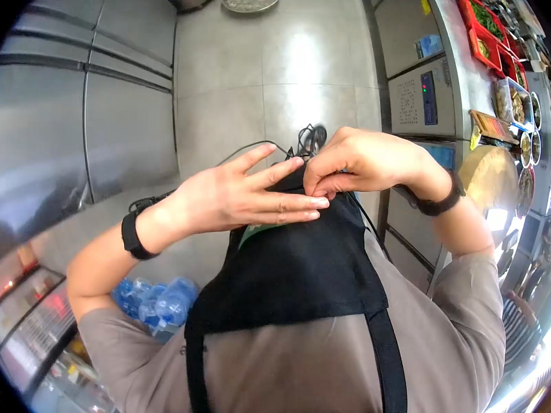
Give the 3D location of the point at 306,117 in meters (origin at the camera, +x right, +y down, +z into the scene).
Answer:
(0.197, -0.575, 1.277)

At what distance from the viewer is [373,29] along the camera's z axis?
103.2 centimetres

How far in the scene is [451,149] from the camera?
2.065 ft

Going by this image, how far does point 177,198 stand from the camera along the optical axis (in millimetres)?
209

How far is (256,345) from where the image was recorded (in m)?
0.165

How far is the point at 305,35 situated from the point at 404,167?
154.7cm

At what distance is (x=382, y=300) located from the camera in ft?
0.584

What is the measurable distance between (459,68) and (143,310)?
2.559 meters

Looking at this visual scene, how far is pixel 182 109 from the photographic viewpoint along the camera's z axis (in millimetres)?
1322

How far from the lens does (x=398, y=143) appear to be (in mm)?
176

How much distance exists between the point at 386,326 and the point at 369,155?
0.521 ft

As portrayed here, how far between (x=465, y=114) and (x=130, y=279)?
9.370ft

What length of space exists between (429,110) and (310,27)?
1056mm

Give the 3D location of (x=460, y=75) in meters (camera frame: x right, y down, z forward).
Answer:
(0.695, -0.501, 0.443)

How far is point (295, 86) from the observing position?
49.19 inches

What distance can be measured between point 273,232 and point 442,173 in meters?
0.239

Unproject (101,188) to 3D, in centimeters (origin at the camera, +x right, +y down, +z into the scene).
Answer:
(-69.5, -7.3, 63.1)

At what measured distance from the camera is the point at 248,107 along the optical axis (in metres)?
1.318
